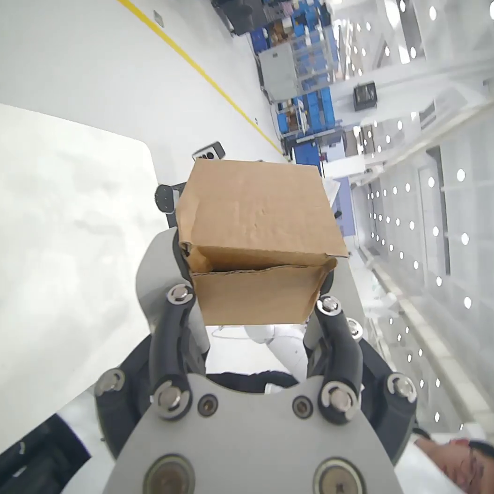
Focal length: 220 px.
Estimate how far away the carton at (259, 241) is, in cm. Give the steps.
True span ~ 7.4 cm
Endpoints: (178, 242), (343, 240)
Span in the image = sqrt((343 - 178)**2 + (242 - 240)**2) = 165 px
Depth = focal length * true span / span in the image = 220 * 7.4 / 165 = 9.9 cm
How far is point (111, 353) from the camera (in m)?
0.52
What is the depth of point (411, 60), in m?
5.79
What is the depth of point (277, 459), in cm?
5.0
